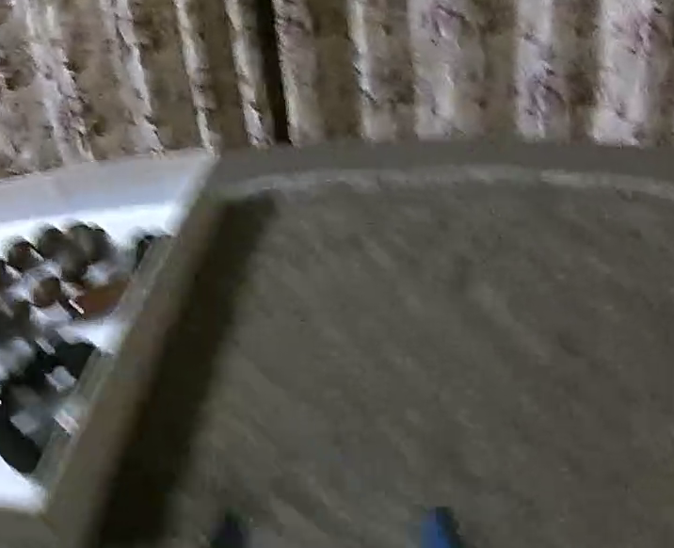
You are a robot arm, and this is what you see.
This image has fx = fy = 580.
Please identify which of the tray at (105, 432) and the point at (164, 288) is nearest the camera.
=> The tray at (105, 432) is the nearer one.
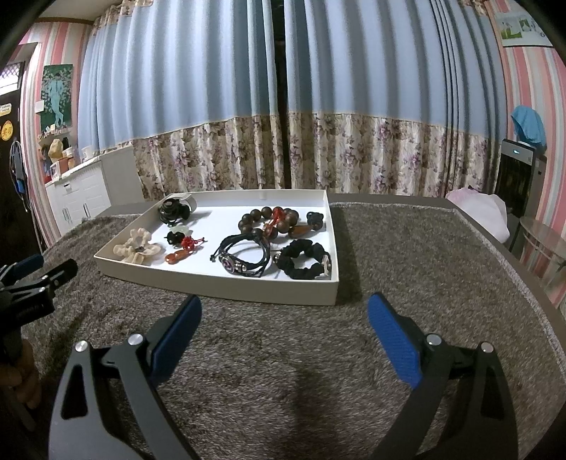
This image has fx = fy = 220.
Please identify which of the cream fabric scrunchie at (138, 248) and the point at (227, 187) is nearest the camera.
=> The cream fabric scrunchie at (138, 248) is the nearer one.
